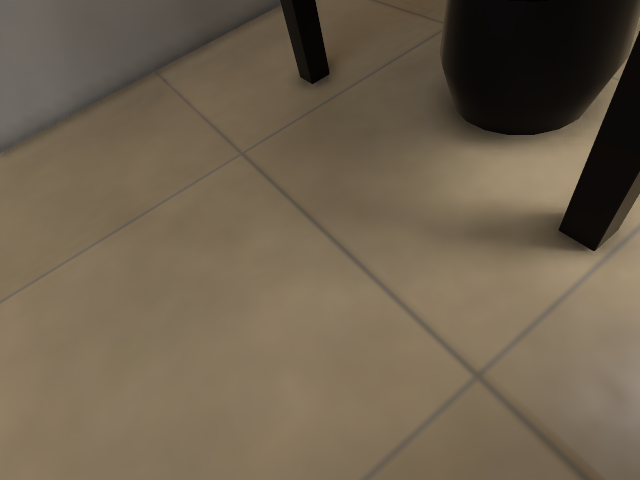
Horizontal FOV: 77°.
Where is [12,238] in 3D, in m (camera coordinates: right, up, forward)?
(-0.465, 0.002, 0.611)

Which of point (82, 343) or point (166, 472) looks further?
point (82, 343)

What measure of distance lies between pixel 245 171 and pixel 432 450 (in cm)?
43.1

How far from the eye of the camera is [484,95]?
0.488m

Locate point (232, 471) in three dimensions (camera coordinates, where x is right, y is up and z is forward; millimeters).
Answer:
(-76, -201, 351)

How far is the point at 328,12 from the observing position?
862 millimetres

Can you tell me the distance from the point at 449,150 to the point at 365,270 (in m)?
0.214

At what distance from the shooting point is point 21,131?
0.782 metres

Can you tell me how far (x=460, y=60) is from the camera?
0.487 meters

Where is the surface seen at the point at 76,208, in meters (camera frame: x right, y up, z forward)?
(-0.376, 0.049, 0.624)

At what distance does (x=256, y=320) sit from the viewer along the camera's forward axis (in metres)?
0.438

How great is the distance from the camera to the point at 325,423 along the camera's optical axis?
35.9 centimetres

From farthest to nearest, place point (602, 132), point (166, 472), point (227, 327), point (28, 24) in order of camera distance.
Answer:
point (28, 24) > point (227, 327) > point (166, 472) > point (602, 132)

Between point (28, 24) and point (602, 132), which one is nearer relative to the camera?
point (602, 132)

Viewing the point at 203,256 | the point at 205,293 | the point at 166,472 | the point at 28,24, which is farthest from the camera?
the point at 28,24

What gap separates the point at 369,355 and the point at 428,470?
0.106 m

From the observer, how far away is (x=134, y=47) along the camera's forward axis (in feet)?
2.665

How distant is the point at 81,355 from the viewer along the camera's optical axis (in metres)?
0.456

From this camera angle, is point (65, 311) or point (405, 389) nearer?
point (405, 389)

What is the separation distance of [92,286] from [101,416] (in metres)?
0.177

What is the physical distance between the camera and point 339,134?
603 mm

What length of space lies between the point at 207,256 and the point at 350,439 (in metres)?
0.277

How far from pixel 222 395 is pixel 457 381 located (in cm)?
22.2
